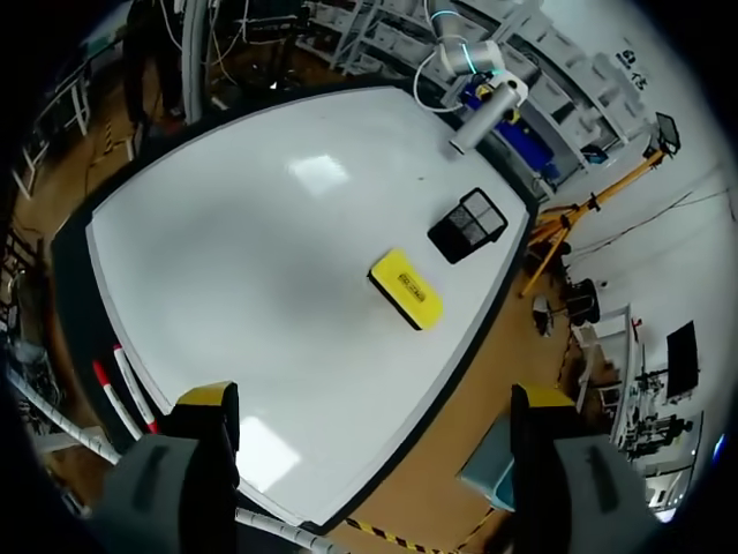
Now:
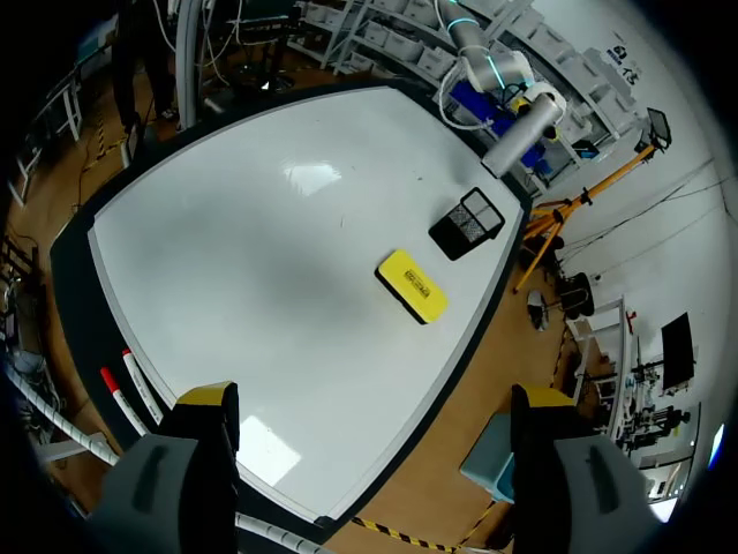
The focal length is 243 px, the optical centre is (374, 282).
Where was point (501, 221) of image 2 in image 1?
[503, 223]
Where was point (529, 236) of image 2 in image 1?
[536, 241]
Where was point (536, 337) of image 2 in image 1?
[541, 343]
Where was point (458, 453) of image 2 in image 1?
[457, 459]
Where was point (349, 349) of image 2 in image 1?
[340, 352]
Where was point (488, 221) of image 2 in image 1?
[490, 223]
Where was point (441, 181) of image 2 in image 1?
[442, 182]
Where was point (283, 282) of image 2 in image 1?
[274, 281]
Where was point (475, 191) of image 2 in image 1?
[477, 191]
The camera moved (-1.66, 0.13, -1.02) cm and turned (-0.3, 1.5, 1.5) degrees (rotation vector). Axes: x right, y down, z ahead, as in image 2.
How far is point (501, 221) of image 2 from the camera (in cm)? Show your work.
Match in image 1: (503, 223)
Lens distortion: too large to triangulate
Estimated depth: about 36.2 cm
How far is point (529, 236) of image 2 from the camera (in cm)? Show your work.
Match in image 1: (536, 241)
Lens distortion: too large to triangulate
Estimated depth: about 168.6 cm
